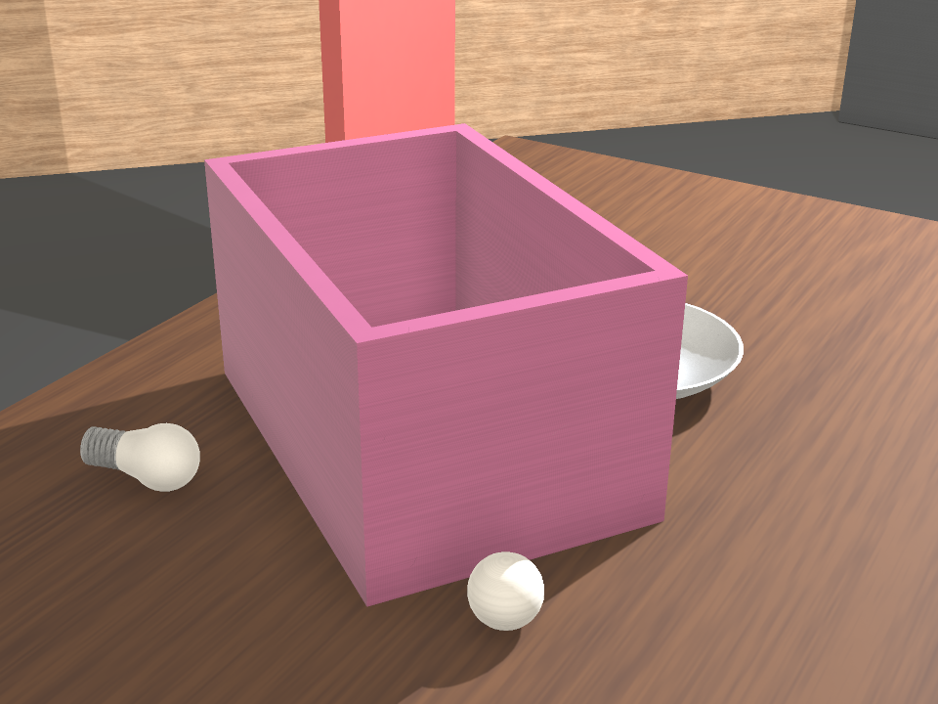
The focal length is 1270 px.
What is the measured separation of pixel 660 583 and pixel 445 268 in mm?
344

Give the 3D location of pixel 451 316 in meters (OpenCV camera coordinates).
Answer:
(-0.009, -0.019, 0.672)

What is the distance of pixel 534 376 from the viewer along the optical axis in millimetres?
704

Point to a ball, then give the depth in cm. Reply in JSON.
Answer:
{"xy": [505, 591], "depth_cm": 68.4}

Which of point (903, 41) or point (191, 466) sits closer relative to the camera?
point (191, 466)

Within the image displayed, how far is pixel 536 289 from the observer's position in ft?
2.859

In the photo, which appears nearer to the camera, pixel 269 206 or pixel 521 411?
pixel 521 411

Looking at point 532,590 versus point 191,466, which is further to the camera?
point 191,466

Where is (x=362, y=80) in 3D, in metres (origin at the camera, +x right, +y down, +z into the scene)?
(-0.177, -0.453, 2.123)

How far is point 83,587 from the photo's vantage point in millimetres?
739

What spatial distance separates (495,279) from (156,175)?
261.5 centimetres

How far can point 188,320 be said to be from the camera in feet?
3.419

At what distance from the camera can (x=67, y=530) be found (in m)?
0.787

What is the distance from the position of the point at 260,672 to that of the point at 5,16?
9.432 feet

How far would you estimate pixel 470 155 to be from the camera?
0.929 metres

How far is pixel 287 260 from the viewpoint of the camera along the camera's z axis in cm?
73.5

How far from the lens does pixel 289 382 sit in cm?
78.7

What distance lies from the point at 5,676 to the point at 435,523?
24.3cm
